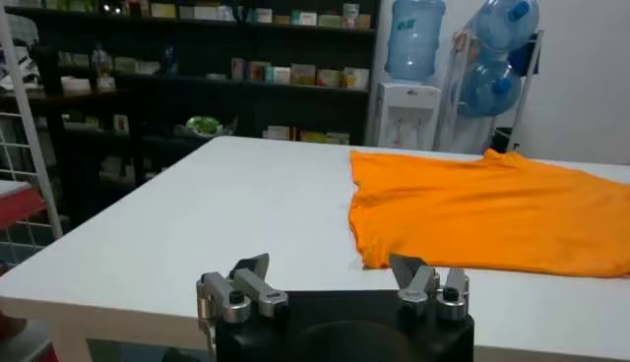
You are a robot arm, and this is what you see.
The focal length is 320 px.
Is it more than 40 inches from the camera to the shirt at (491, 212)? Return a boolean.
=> False
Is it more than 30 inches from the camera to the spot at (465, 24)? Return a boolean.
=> True
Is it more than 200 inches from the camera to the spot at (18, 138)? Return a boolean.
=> False
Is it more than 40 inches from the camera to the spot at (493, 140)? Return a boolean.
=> True
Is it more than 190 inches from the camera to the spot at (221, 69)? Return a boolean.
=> False
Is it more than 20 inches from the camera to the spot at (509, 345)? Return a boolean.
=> False
